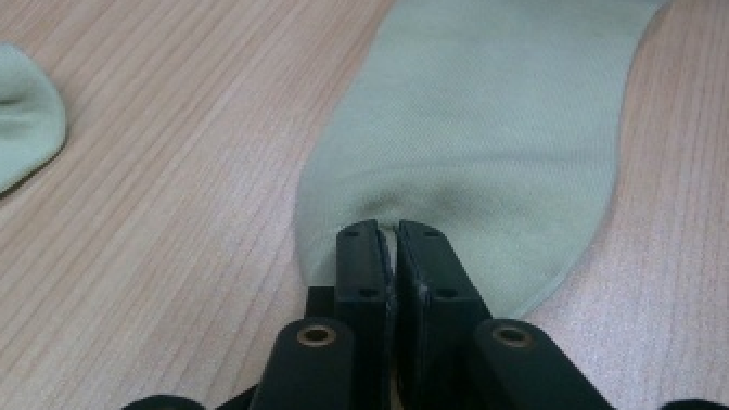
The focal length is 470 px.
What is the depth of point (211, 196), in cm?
13.0
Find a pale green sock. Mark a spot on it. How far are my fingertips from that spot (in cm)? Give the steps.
Where the fingertips would meet: pixel (383, 278), depth ≈ 11.4 cm
Pale green sock: pixel (469, 144), depth ≈ 11.8 cm
Ahead = object depth - fingertip depth = 11.8 - 11.4 = 0.4 cm
Right of the fingertips ≈ 2.2 cm
Down from the fingertips ≈ -3.3 cm
Total distance = √(ahead² + right² + down²) = √(0.4² + 2.2² + (-3.3)²) = 4.0 cm
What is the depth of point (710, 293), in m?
0.110
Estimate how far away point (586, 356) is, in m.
0.104
